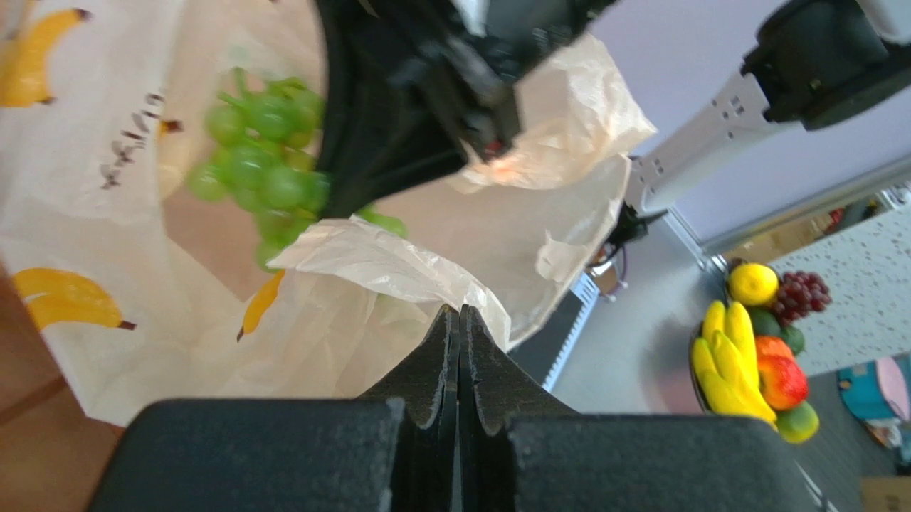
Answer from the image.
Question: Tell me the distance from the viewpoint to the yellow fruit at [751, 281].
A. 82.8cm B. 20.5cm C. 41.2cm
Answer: A.

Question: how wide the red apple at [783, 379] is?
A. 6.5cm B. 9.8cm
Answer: A.

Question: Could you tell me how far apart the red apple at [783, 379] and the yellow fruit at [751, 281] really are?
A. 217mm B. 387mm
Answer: A.

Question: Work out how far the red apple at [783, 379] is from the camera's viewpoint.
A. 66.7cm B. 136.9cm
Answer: A.

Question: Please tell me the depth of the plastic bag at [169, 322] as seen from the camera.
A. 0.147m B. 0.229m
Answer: B.

